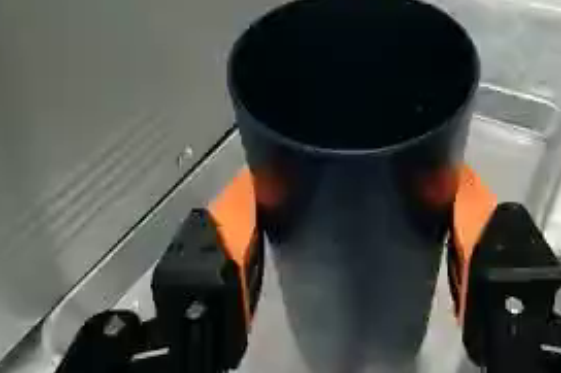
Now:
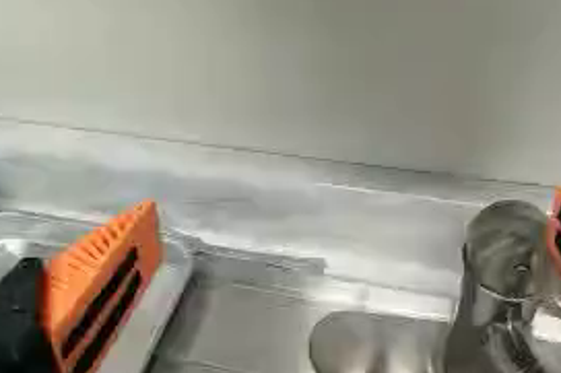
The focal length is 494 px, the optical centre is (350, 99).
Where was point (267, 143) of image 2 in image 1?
out of view
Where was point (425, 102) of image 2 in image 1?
out of view
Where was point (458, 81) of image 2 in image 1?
out of view
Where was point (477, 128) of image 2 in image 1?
out of view
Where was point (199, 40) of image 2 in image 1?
out of view
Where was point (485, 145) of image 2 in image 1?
out of view
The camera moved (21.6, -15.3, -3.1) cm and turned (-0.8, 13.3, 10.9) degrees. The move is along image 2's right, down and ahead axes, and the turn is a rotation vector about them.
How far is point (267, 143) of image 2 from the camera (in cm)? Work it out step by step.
Same point in image 1: out of view, so can't triangulate
Estimated depth ≈ 41.7 cm
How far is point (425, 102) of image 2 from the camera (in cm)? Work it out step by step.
Same point in image 1: out of view, so can't triangulate
Estimated depth ≈ 34.9 cm
